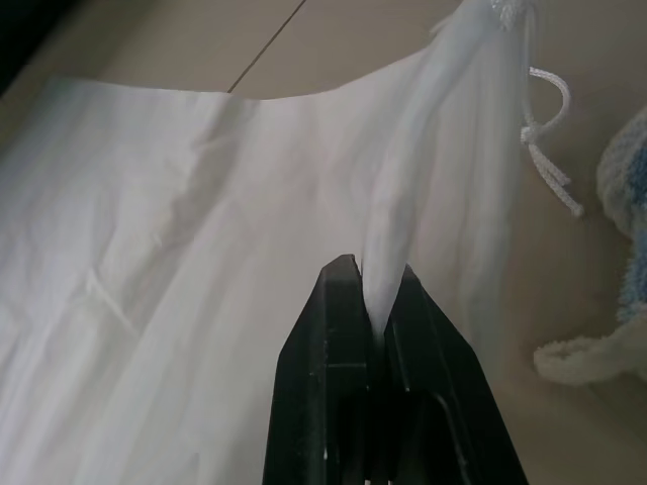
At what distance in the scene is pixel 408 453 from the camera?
60 mm

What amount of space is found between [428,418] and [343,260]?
0.101ft

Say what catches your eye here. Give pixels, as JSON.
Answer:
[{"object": "white cord", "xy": [531, 134]}]

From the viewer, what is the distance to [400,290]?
0.227 feet

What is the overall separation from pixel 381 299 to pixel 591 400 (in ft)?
0.330

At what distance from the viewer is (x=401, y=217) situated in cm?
7.2

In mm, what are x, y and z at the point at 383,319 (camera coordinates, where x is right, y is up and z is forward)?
(10, -13, 68)

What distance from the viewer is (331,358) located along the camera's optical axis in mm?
61

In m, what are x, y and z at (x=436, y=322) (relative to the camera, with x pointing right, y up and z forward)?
(0.019, -0.013, 0.066)

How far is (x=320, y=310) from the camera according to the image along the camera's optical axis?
68 millimetres

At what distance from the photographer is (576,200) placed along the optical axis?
5.76 inches

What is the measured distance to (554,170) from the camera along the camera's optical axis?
150 mm

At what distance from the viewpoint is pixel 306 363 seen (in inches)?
2.43

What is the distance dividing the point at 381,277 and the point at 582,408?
10.0 cm

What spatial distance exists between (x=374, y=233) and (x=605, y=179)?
0.120 metres
